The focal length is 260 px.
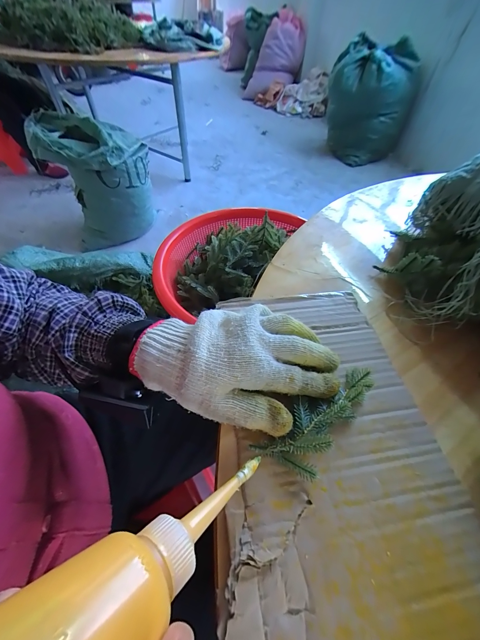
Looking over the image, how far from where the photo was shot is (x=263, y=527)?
0.184m

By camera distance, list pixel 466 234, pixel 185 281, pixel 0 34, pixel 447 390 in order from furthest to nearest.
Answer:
pixel 0 34
pixel 185 281
pixel 466 234
pixel 447 390

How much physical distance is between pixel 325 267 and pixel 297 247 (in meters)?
0.054

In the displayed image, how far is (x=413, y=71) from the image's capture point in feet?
5.706

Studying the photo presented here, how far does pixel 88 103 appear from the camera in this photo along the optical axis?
209.0cm

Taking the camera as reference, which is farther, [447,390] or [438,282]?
[438,282]

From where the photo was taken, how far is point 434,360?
0.925 feet

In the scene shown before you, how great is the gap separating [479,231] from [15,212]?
6.976ft

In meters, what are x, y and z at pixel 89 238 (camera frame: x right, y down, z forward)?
(-0.812, -0.438, 1.410)

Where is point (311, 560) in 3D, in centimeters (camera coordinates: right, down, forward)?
(4.8, 16.2, 17.6)

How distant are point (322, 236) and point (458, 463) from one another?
32.1 cm

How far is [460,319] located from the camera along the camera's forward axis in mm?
302

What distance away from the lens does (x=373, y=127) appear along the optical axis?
1869 mm

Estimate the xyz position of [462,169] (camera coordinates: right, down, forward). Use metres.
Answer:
(0.274, -0.184, 0.322)

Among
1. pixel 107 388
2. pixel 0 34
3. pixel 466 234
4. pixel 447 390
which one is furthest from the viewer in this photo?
pixel 0 34

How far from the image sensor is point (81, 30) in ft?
3.702

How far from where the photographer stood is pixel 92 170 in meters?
1.145

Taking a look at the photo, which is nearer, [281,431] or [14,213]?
[281,431]

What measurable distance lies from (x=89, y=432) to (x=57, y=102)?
197.4 centimetres

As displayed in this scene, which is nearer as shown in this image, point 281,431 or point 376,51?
point 281,431

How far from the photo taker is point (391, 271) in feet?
1.148

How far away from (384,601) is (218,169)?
2340 mm

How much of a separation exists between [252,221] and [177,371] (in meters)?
0.592
